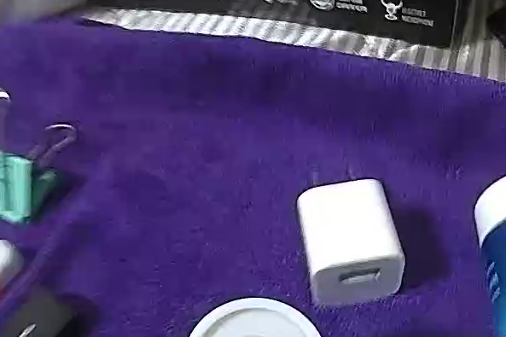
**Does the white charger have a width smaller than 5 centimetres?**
Yes

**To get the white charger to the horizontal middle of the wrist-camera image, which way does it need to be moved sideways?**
Left

